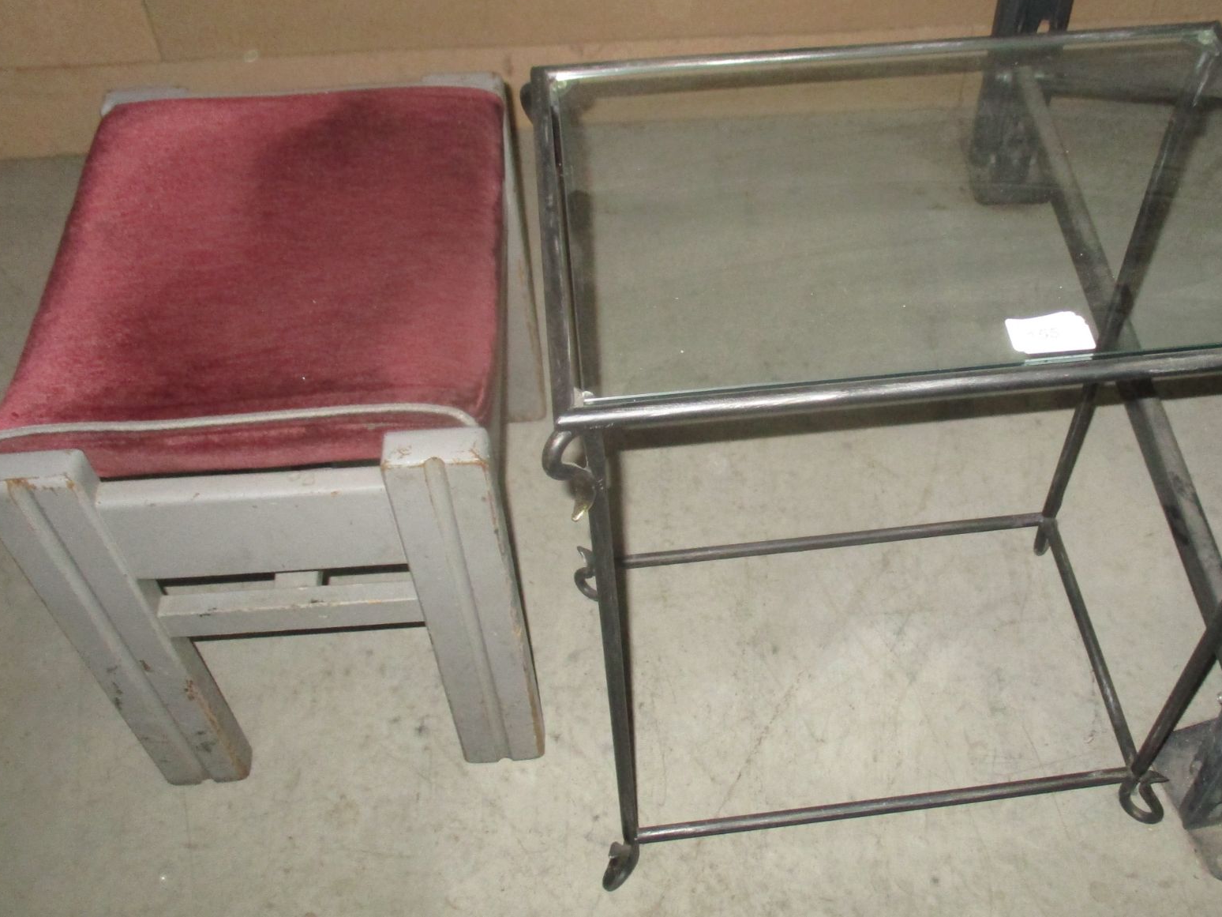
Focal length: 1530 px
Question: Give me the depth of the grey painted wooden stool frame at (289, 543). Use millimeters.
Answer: 962 mm

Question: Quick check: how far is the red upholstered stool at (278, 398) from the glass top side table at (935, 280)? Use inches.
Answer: 16.1 in

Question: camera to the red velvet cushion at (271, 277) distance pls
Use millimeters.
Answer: 983 mm

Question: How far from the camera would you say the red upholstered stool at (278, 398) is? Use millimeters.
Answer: 919 mm

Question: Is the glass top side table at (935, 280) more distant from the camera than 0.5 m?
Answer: Yes

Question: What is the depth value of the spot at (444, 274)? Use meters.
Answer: 0.997 m

